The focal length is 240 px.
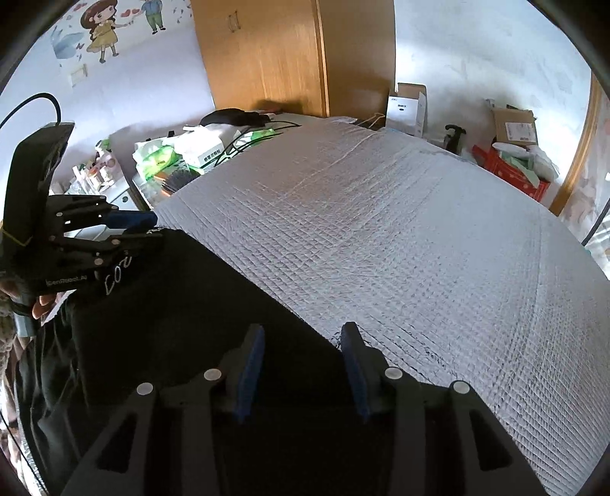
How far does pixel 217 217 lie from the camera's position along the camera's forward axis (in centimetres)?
19.9

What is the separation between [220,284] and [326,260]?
2.87 inches

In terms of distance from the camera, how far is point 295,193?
0.206 meters

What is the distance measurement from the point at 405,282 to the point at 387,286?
13mm

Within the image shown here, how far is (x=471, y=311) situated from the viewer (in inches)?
4.74

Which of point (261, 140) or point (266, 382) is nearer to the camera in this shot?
point (266, 382)

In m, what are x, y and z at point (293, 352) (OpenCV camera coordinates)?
(-0.005, 0.044, 0.117)

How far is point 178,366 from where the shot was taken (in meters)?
0.115

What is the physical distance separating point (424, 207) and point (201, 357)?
205mm

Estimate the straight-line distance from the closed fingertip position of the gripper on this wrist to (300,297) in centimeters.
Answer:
2.3

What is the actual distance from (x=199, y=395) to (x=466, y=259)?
183 millimetres

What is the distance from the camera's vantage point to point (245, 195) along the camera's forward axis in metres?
0.214

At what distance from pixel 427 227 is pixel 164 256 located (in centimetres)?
21.6

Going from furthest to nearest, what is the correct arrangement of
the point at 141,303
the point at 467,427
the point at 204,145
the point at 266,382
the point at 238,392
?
the point at 204,145, the point at 141,303, the point at 266,382, the point at 238,392, the point at 467,427

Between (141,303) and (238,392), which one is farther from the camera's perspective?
(141,303)

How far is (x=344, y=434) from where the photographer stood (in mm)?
84

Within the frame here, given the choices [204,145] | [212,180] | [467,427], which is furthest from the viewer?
[204,145]

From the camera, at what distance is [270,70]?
25.11 inches

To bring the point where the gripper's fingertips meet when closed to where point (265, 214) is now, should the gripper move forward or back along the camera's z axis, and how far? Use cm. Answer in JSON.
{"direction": "forward", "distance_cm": 6.3}

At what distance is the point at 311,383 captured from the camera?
0.106 m

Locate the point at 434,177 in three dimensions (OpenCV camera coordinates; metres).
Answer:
(0.142, -0.097, 0.209)

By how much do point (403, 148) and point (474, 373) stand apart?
0.266 meters

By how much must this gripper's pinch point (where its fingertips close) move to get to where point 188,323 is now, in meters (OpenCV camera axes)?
(-0.073, -0.001, 0.003)

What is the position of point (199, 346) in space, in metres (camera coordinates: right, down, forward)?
(-0.060, 0.047, 0.122)

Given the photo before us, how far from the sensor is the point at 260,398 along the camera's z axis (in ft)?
0.336

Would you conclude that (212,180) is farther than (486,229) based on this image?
Yes

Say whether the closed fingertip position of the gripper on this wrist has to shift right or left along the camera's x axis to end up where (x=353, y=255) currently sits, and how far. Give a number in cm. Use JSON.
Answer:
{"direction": "right", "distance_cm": 3.4}
